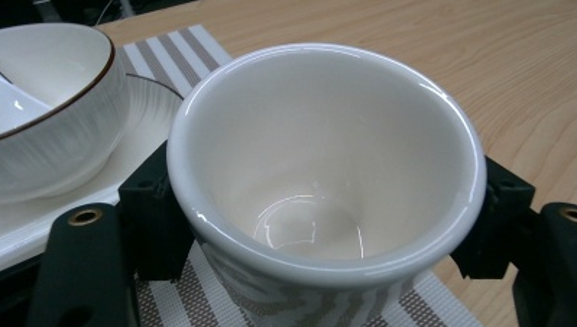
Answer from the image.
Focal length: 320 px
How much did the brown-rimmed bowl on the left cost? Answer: I can't tell its price from the photo.
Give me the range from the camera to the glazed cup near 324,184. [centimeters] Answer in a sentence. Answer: It's about 13.6 cm away.
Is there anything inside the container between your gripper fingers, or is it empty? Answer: It looks empty.
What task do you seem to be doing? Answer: I seem to be gripping a white cup at a table set with dishes, either to pick it up or to put it down.
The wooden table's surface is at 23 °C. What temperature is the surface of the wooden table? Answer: The surface of the wooden table is at 23 °C.
